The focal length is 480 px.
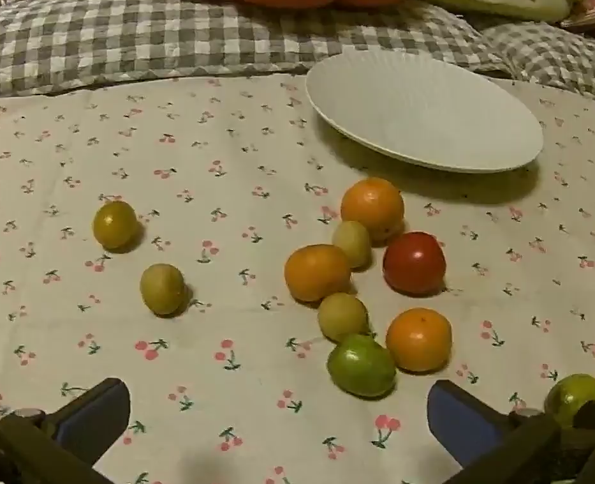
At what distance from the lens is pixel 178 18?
0.451 meters

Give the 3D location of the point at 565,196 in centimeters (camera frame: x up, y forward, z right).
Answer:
(4.3, 36.7, 23.4)

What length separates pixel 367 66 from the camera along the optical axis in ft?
1.438

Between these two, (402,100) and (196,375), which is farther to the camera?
(402,100)

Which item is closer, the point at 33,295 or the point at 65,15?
the point at 33,295

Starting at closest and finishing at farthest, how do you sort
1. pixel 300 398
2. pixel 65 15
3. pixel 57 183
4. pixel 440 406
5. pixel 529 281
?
pixel 440 406 < pixel 300 398 < pixel 529 281 < pixel 57 183 < pixel 65 15

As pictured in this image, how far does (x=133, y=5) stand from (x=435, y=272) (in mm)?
423

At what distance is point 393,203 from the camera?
29.1 centimetres

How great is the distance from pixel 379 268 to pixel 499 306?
0.078 meters

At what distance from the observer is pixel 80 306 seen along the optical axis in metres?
0.250

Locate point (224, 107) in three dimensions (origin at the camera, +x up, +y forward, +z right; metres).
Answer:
(0.121, 0.411, -0.064)

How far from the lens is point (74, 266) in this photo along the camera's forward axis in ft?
0.891

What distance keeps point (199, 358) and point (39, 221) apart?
0.164 m

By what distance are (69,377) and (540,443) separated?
0.712ft

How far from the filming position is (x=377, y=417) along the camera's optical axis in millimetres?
215

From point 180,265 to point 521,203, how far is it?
0.264 meters

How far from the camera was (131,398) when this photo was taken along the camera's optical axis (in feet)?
0.700

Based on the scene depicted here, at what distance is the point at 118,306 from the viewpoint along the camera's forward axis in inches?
9.95

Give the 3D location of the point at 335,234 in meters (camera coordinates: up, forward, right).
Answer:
(0.005, 0.282, 0.023)

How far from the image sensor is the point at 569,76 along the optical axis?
522mm

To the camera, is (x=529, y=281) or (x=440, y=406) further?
(x=529, y=281)

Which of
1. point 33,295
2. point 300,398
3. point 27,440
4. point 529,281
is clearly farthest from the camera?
point 529,281

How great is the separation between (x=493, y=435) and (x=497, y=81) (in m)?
0.484
